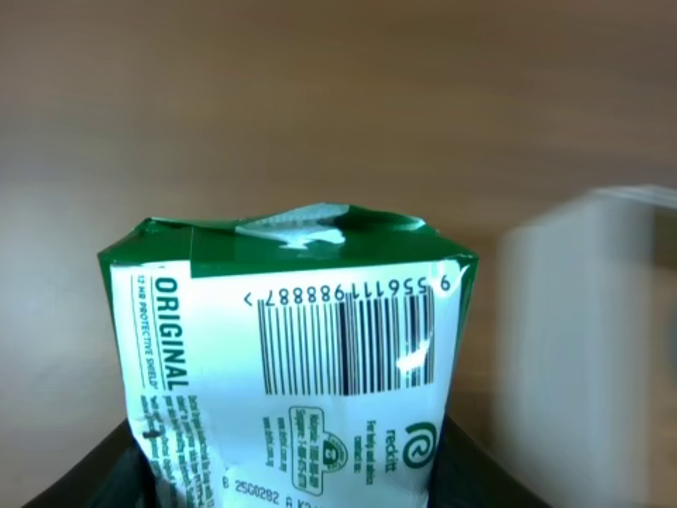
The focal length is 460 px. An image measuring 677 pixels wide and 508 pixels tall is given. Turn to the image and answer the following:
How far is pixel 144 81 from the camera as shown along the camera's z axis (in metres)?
0.330

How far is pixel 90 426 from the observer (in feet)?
0.894

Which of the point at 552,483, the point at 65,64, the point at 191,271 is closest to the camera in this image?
the point at 191,271

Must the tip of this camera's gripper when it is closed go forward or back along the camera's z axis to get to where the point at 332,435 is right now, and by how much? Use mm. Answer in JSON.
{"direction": "back", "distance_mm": 28}

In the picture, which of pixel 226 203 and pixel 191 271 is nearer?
pixel 191 271

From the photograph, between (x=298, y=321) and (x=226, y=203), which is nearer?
(x=298, y=321)

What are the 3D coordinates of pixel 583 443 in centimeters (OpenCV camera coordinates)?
(13.6, 10.6, 26.7)

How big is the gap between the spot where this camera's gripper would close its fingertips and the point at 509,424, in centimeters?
28.6

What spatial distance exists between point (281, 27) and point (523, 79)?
210 mm

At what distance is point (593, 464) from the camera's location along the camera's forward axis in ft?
0.844

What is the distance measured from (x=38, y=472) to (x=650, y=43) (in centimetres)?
59.6

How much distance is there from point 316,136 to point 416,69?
4.20 inches

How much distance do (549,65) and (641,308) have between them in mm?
215

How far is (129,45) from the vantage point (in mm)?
334

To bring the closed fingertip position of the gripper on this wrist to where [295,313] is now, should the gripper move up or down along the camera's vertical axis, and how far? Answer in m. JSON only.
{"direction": "up", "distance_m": 0.026}

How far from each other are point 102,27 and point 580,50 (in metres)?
0.404

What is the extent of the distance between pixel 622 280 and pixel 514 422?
5.77 inches

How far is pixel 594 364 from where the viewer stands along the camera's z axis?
0.272m

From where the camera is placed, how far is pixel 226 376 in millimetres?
63

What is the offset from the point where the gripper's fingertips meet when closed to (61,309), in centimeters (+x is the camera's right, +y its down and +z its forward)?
(-17.1, 0.3, 18.8)

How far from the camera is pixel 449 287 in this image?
0.213 ft

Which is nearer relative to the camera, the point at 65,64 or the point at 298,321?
the point at 298,321

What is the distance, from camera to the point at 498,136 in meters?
0.387

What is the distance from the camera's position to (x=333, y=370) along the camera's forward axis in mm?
64

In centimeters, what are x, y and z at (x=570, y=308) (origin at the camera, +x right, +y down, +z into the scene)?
(14.5, 3.4, 30.3)

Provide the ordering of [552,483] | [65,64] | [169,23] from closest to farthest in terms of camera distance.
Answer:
[552,483]
[65,64]
[169,23]

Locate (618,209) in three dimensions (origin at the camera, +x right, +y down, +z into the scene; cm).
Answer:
(16.3, -2.6, 28.4)
